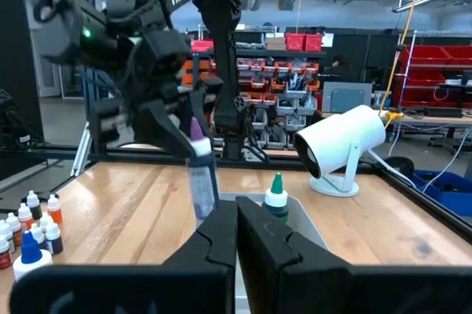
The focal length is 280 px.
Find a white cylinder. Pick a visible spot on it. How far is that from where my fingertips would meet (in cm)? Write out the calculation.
Where the fingertips would meet: at (235, 206), depth ≈ 10.9 cm
White cylinder: at (323, 139), depth ≈ 55.5 cm
Ahead = object depth - fingertip depth = 55.5 - 10.9 = 44.6 cm
Right of the fingertips ≈ 21.8 cm
Down from the fingertips ≈ -5.5 cm
Distance = √(ahead² + right² + down²) = √(44.6² + 21.8² + (-5.5)²) = 49.9 cm
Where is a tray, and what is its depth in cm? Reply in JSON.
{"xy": [300, 222], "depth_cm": 35.0}
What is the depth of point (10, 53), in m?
2.310
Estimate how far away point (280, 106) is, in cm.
222.3
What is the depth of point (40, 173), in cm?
294.0
